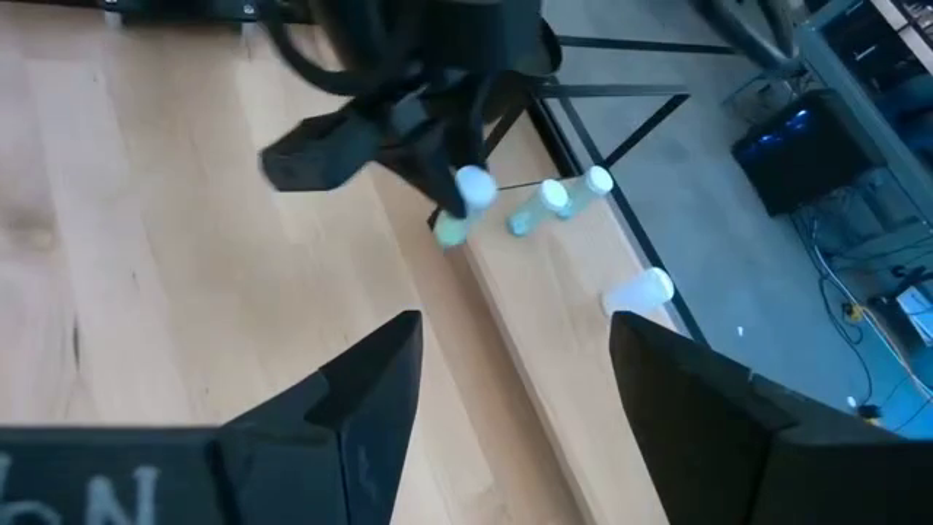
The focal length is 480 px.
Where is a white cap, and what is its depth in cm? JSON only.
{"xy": [474, 181], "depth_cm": 28.8}
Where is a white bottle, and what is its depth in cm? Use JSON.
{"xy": [594, 184], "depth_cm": 43.6}
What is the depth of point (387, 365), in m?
0.080
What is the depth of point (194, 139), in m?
0.388
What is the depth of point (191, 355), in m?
0.322
